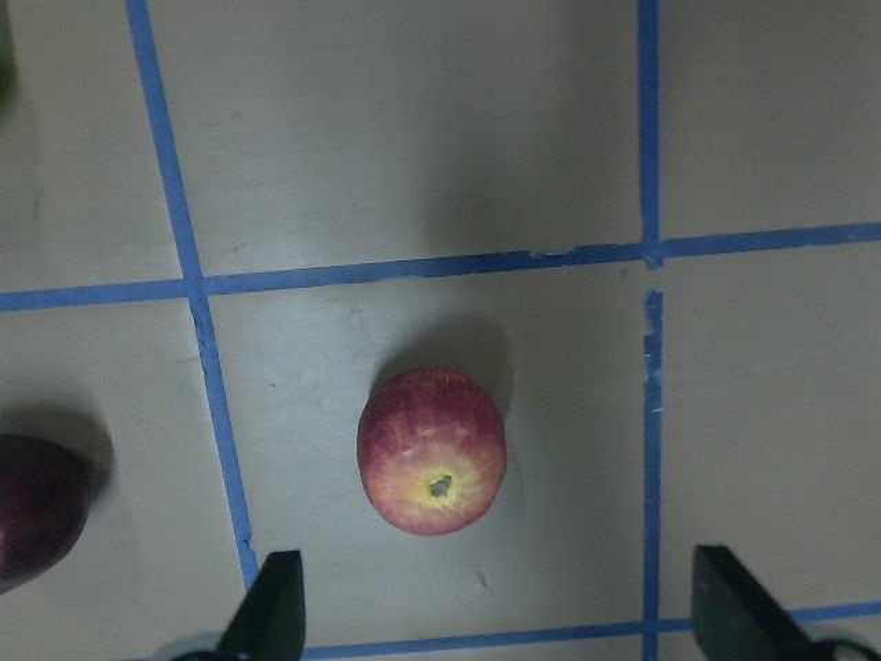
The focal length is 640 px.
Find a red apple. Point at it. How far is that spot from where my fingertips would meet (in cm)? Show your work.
Where the fingertips would meet: pixel (493, 562), depth ≈ 16.0 cm
Red apple: pixel (432, 460), depth ≈ 29.0 cm
Ahead = object depth - fingertip depth = 29.0 - 16.0 = 13.0 cm
Right of the fingertips ≈ -1.8 cm
Down from the fingertips ≈ 0.0 cm
Total distance = √(ahead² + right² + down²) = √(13.0² + (-1.8)² + 0.0²) = 13.1 cm
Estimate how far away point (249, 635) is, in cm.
11.1
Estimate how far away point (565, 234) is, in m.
0.33
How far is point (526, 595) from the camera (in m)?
0.39
